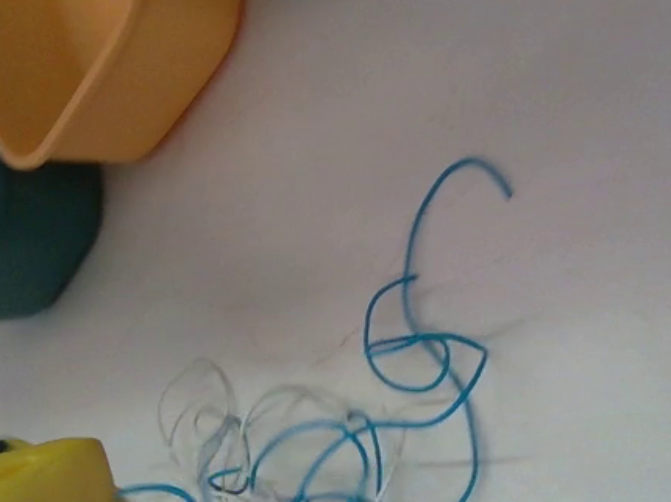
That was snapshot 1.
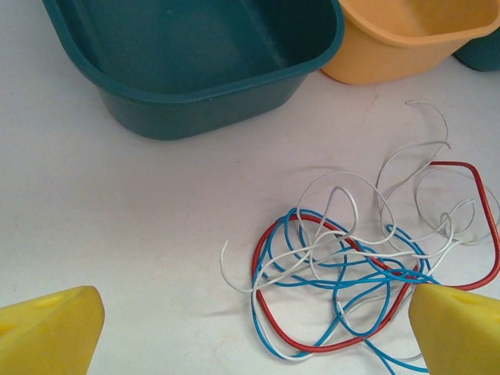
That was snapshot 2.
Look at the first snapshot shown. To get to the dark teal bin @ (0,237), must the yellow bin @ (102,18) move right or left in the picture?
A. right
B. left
B. left
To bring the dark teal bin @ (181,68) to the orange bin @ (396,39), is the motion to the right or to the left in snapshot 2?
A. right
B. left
A. right
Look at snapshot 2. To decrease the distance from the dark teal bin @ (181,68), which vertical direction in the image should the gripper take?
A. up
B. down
A. up
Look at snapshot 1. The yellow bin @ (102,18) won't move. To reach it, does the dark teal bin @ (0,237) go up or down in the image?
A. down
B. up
B. up
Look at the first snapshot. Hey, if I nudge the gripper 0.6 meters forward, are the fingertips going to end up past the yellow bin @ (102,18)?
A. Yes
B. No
A. Yes
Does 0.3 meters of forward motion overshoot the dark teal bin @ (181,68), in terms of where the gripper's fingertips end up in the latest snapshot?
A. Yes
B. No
A. Yes
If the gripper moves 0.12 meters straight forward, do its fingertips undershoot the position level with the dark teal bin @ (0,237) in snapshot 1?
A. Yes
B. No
A. Yes
